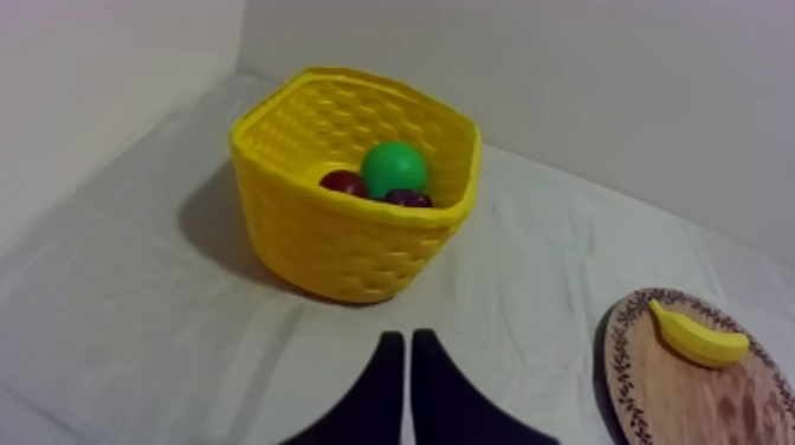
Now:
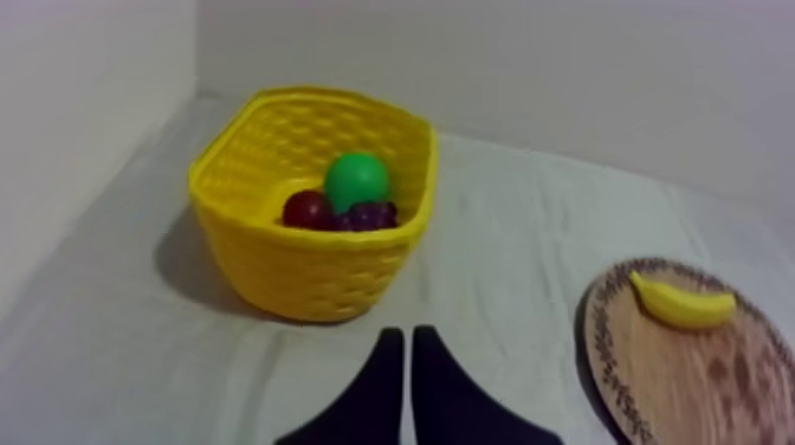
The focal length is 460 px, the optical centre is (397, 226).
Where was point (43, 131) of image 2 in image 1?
[84, 70]
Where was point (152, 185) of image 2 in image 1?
[183, 146]
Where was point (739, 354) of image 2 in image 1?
[748, 396]
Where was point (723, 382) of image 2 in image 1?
[731, 422]
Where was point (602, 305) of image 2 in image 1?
[622, 328]
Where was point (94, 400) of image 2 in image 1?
[91, 346]
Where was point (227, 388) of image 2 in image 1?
[236, 354]
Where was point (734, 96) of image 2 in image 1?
[764, 146]
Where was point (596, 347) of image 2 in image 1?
[615, 367]
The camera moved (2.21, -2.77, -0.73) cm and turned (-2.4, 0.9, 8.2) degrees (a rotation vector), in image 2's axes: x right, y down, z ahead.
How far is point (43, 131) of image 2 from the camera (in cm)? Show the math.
Same point in image 1: (84, 70)
Lens distortion: too large to triangulate
Depth: about 35.3 cm
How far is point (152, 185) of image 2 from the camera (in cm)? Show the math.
Same point in image 1: (183, 146)
Lens distortion: too large to triangulate
Depth: about 48.6 cm
